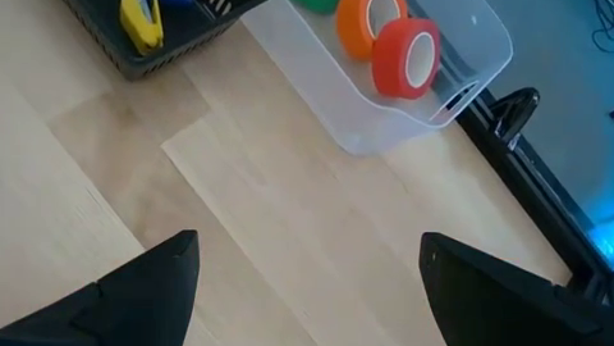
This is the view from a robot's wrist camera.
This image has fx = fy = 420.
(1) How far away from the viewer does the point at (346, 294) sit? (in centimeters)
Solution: 29.7
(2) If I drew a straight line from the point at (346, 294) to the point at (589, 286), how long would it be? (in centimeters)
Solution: 24.4
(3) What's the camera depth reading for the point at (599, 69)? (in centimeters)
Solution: 232.8
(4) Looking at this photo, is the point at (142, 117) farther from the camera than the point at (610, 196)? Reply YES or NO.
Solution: NO
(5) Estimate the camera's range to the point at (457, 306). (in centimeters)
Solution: 9.0
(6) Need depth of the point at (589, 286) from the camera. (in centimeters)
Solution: 38.9
